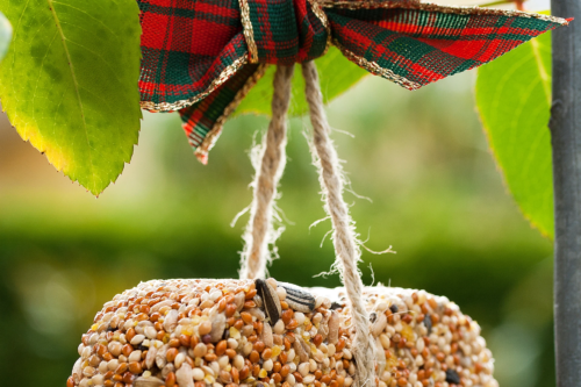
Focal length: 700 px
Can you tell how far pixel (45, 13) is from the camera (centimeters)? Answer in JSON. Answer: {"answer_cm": 14.1}
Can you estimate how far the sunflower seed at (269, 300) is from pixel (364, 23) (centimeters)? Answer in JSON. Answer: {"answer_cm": 6.8}
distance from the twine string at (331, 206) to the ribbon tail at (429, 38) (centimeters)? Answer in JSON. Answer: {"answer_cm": 4.6}
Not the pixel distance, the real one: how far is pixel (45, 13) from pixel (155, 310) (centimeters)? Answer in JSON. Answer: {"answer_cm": 6.6}
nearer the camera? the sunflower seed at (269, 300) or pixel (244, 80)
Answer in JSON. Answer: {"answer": "sunflower seed at (269, 300)"}
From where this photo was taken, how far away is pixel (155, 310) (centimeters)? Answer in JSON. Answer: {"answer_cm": 15.3}
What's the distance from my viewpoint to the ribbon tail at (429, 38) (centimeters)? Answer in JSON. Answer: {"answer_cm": 16.5}
